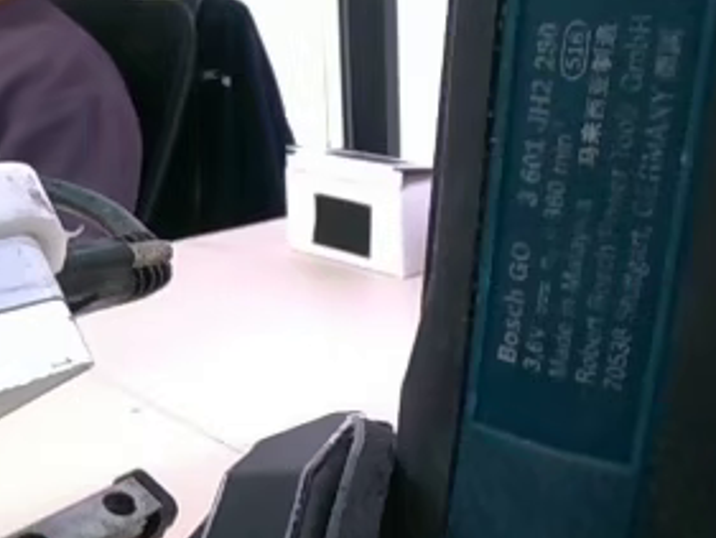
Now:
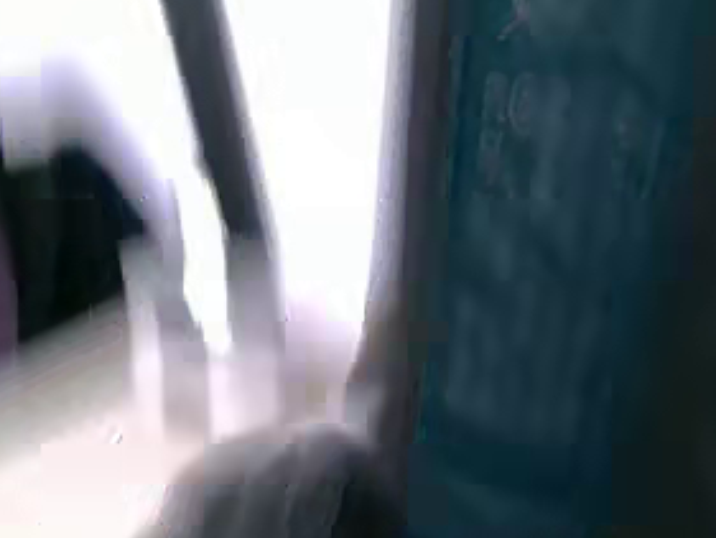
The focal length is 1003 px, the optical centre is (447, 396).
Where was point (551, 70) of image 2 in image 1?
on the gripper
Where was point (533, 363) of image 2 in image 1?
moved
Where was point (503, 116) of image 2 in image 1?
on the gripper
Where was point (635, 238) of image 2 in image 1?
on the gripper
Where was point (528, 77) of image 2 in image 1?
on the gripper
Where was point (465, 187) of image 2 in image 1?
on the gripper
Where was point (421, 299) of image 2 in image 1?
on the gripper
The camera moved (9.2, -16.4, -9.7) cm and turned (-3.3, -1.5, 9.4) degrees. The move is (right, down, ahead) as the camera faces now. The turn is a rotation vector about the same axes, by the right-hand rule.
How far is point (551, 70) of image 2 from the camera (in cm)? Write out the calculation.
Same point in image 1: it moves with the camera, so can't triangulate
Estimated depth ≈ 5.7 cm
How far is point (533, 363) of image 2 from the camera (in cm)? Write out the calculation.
Same point in image 1: it moved, so can't triangulate
Estimated depth ≈ 6.3 cm
